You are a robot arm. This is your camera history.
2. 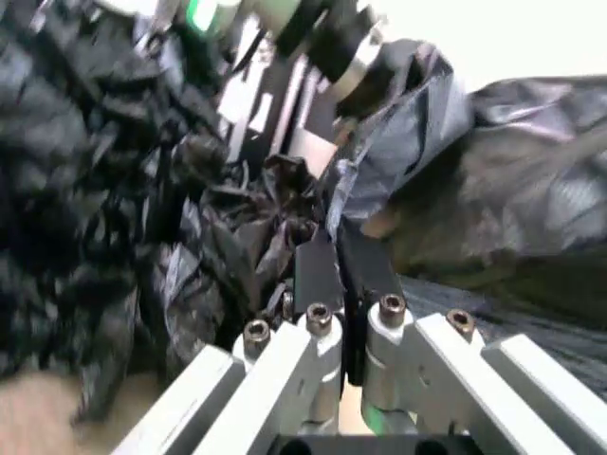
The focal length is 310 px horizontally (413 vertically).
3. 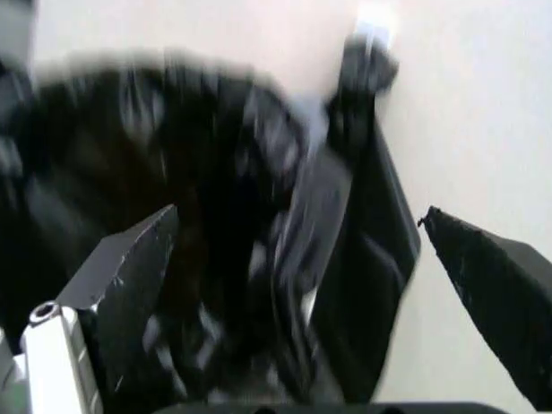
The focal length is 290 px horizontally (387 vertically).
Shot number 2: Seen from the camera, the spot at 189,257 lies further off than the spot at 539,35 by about 141mm.
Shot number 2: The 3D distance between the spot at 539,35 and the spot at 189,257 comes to 700mm.
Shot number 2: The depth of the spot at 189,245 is 658mm.
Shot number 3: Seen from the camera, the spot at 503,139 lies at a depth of 381mm.
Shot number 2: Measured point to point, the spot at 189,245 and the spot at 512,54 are 668mm apart.
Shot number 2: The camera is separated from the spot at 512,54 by 525mm.
